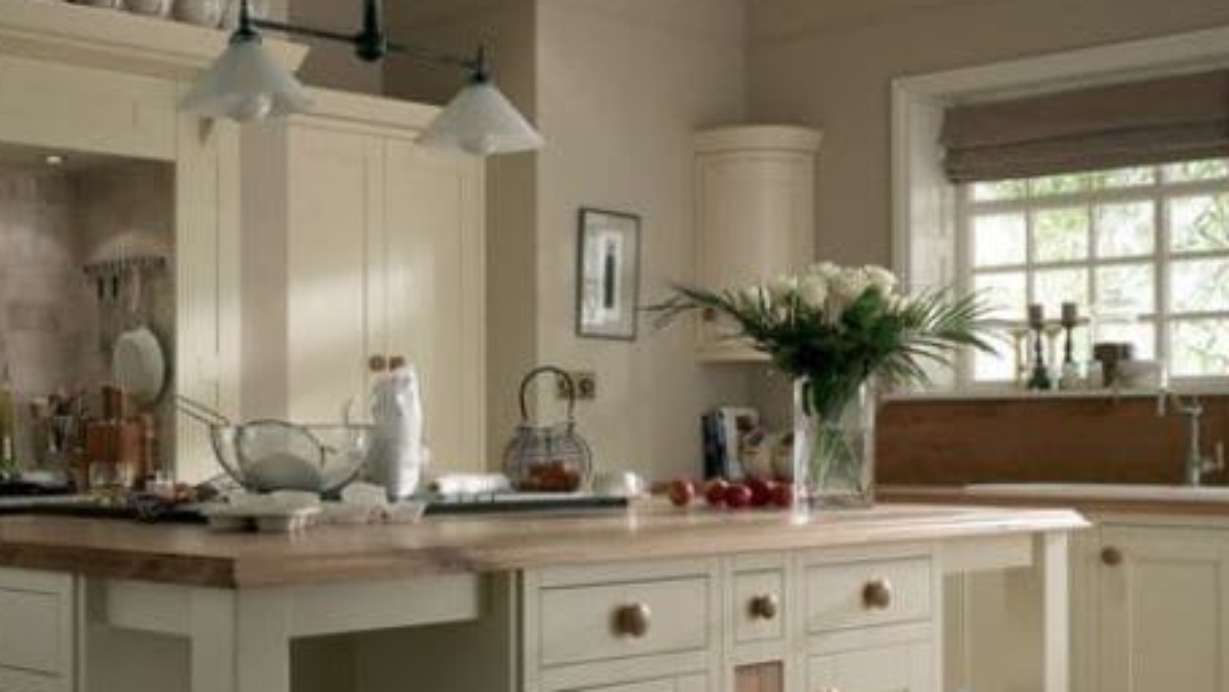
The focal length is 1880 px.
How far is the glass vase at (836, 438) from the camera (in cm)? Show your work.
Endpoints: (866, 383), (865, 503)
Real size ≈ 24.5 cm
Apparent size = √((866 − 865)² + (503 − 383)²) = 120 px
Depth = focal length × real size ÷ apparent size = 1880 × 24.5 ÷ 120 = 383.8 cm
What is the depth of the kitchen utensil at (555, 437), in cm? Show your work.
Endpoints: (547, 364), (547, 492)
Real size ≈ 25.4 cm
Apparent size = 492 − 364 = 128 px
Depth = focal length × real size ÷ apparent size = 1880 × 25.4 ÷ 128 = 373.1 cm
